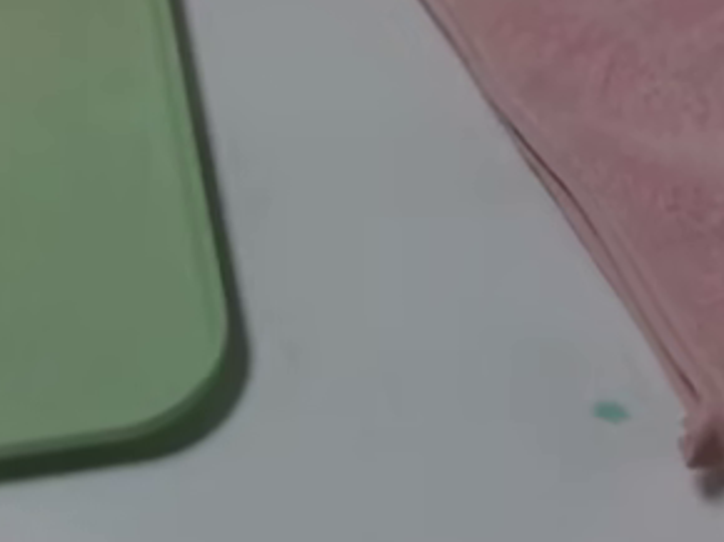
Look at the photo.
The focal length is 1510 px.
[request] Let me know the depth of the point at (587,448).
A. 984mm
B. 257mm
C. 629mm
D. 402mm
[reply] D.
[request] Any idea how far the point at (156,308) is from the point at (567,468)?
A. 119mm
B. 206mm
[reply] A.
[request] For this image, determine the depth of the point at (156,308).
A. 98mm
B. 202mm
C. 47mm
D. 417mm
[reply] D.
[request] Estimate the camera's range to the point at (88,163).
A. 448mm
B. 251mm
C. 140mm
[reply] A.
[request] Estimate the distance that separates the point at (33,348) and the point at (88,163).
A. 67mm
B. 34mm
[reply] A.
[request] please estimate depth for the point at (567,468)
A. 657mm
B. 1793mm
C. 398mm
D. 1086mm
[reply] C.
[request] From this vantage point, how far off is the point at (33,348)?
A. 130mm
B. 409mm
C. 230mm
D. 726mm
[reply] B.
